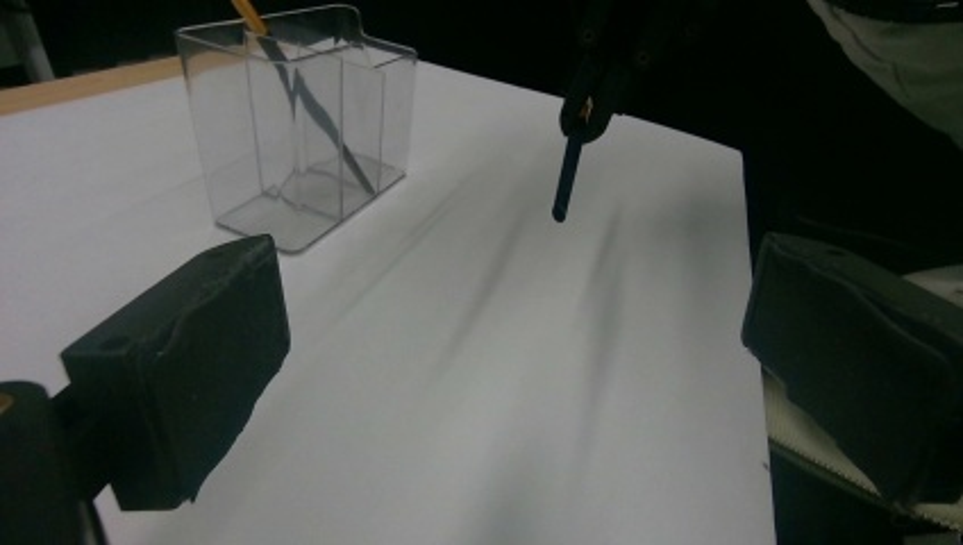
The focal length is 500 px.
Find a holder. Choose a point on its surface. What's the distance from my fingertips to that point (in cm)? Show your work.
Where the fingertips would meet: pixel (503, 251), depth ≈ 10.8 cm
Holder: pixel (298, 126), depth ≈ 23.4 cm
Ahead = object depth - fingertip depth = 23.4 - 10.8 = 12.6 cm
Right of the fingertips ≈ -9.2 cm
Down from the fingertips ≈ -6.5 cm
Straight-line distance = sqrt(ahead^2 + right^2 + down^2) = sqrt(12.6^2 + (-9.2)^2 + (-6.5)^2) = 16.9 cm
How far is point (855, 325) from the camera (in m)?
0.068
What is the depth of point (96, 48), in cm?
167.6
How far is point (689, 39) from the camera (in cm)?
22.0
